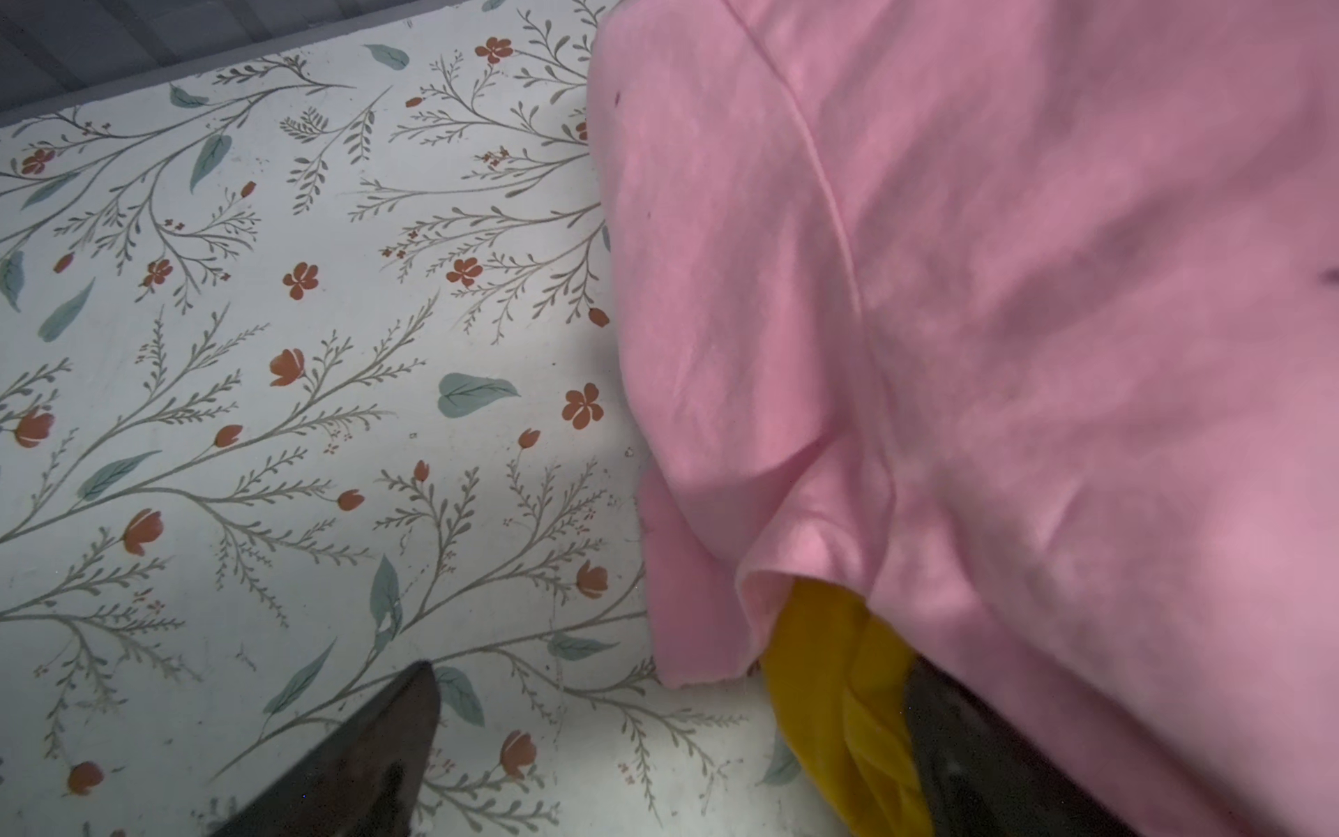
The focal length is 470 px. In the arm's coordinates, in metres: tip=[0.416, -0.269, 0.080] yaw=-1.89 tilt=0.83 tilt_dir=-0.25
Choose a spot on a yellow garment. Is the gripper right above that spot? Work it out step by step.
Yellow garment: pixel (839, 660)
Where the gripper would land: (677, 661)
Error right in the picture ≈ 0.041 m
Error up in the picture ≈ 0.002 m
Picture right, in the arm's axes = (cos(yaw), sin(yaw)) = (cos(-1.89), sin(-1.89)) = (-0.314, -0.949)
Picture up, in the arm's axes = (-sin(yaw), cos(yaw)) = (0.949, -0.314)
Move = error right × picture right + error up × picture up = 0.041 × (-0.314, -0.949) + 0.002 × (0.949, -0.314) = (-0.011, -0.040) m
New position = tip + move = (0.416, -0.269) + (-0.011, -0.040) = (0.405, -0.309) m
Length of the move = √((-0.011)² + (-0.040)²) = 0.041 m
Lined up (within 0.02 m)? 0.041 ≥ 0.02, so no
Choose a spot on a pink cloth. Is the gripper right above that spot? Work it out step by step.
Pink cloth: pixel (973, 228)
Where the gripper would land: (677, 661)
Error right in the picture ≈ 0.053 m
Error up in the picture ≈ 0.067 m
Picture right, in the arm's axes = (cos(yaw), sin(yaw)) = (cos(-1.89), sin(-1.89)) = (-0.314, -0.949)
Picture up, in the arm's axes = (-sin(yaw), cos(yaw)) = (0.949, -0.314)
Move = error right × picture right + error up × picture up = 0.053 × (-0.314, -0.949) + 0.067 × (0.949, -0.314) = (0.047, -0.071) m
New position = tip + move = (0.416, -0.269) + (0.047, -0.071) = (0.463, -0.340) m
Length of the move = √(0.047² + (-0.071)²) = 0.085 m
Lined up (within 0.02 m)? 0.085 ≥ 0.02, so no
